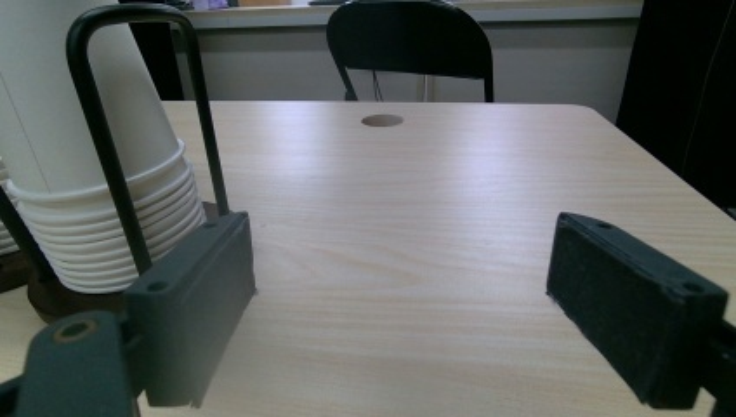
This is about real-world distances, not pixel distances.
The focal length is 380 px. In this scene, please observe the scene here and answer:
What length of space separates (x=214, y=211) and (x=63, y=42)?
0.410ft

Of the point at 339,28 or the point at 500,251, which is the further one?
the point at 339,28

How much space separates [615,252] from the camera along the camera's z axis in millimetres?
76

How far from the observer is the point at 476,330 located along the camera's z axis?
0.169 meters

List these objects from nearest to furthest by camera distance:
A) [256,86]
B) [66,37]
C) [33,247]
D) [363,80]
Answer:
[66,37]
[33,247]
[363,80]
[256,86]

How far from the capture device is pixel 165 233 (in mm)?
183

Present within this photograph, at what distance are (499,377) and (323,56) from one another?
5.046 ft

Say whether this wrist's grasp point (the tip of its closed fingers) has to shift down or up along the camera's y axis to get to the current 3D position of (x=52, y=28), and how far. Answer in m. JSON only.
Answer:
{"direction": "up", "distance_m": 0.074}

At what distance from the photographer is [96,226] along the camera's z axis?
0.532ft

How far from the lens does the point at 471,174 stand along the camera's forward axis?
0.310 m

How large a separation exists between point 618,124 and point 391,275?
1286 mm

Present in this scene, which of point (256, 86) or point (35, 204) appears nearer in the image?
point (35, 204)

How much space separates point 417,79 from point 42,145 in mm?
1483

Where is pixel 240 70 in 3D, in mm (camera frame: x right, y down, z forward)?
(-545, -599, 1621)

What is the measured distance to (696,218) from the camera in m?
0.243

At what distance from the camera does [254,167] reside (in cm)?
33.6

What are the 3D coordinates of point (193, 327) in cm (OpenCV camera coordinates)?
(-3.3, 2.3, 7.1)

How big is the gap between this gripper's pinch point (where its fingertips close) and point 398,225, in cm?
13.6

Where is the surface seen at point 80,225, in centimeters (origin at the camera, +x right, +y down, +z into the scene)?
(-12.3, 0.7, 16.1)

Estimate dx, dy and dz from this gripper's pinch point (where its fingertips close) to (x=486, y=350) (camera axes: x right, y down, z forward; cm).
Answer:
(4.2, 5.2, 4.8)

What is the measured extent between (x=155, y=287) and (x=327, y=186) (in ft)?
0.759

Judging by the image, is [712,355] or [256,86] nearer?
[712,355]

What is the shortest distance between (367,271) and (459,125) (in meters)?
0.264

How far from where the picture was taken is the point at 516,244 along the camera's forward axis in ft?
0.736

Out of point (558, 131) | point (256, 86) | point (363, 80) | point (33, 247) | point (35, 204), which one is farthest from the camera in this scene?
point (256, 86)

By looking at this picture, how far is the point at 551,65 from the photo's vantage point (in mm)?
1394

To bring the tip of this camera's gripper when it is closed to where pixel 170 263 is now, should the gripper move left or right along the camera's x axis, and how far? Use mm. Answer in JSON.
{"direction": "left", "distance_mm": 48}
